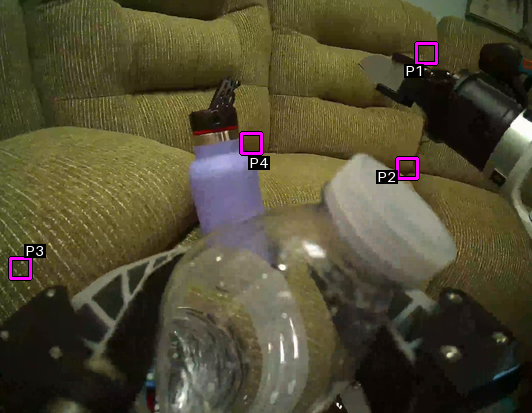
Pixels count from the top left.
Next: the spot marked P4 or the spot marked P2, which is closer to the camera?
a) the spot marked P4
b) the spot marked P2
a) the spot marked P4
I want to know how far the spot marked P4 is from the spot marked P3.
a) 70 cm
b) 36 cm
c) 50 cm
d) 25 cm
a) 70 cm
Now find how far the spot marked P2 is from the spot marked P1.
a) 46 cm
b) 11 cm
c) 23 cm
a) 46 cm
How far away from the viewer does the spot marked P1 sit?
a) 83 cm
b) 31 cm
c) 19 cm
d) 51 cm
a) 83 cm
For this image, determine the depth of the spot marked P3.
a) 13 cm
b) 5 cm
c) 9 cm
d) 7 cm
a) 13 cm
